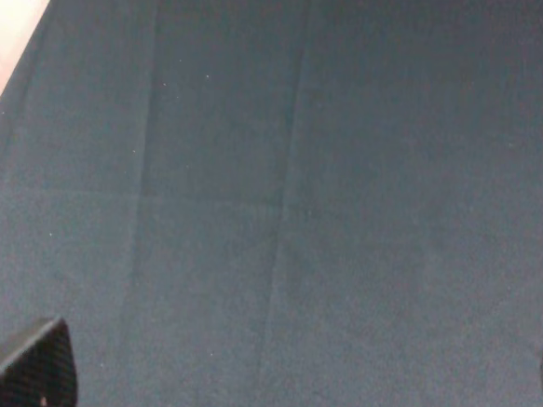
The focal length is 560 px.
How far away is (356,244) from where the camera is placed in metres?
0.401

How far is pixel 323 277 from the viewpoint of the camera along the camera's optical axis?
0.387 meters

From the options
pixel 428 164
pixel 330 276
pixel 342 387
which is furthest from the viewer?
pixel 428 164

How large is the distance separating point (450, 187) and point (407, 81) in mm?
109

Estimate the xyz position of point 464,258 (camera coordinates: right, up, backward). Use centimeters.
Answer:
(13.5, -3.9, -39.7)

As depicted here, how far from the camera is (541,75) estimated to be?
0.488 meters

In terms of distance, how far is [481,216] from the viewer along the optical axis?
16.34 inches

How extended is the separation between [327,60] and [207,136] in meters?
0.131

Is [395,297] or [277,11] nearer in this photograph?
[395,297]

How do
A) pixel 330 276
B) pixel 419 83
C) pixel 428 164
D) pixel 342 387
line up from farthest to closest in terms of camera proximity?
pixel 419 83 > pixel 428 164 > pixel 330 276 > pixel 342 387

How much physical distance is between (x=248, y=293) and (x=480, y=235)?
17.2 cm

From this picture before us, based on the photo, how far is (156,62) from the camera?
1.599ft

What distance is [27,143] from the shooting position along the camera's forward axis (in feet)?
1.441

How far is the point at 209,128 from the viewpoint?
1.484 feet

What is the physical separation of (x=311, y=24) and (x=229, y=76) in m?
0.097

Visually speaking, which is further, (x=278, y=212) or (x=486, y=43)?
(x=486, y=43)

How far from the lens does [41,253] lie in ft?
1.287

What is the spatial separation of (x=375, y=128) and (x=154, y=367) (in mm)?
247

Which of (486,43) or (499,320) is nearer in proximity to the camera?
(499,320)

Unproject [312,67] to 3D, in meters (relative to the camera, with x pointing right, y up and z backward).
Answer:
(0.035, 0.117, -0.489)

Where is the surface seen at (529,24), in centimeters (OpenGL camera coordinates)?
(23.6, 16.4, -52.0)

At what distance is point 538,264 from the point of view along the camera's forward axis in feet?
1.299

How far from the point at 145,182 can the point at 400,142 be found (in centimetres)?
20.1
